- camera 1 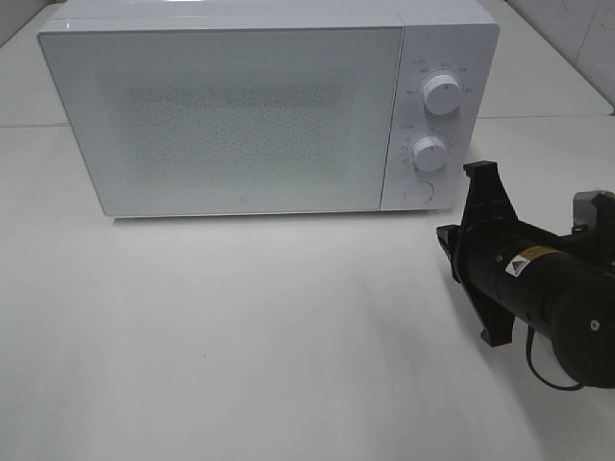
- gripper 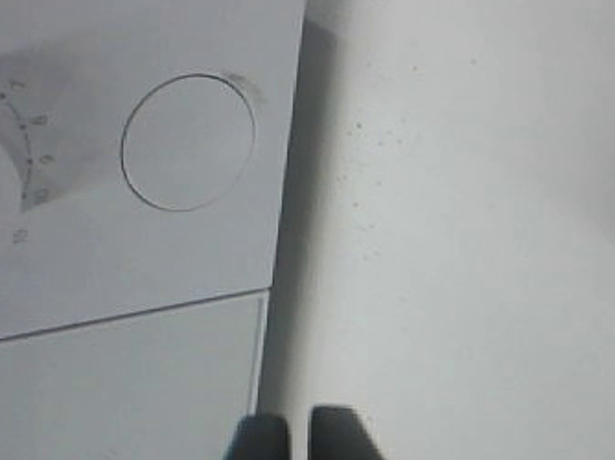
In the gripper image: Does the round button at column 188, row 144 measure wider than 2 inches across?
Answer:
no
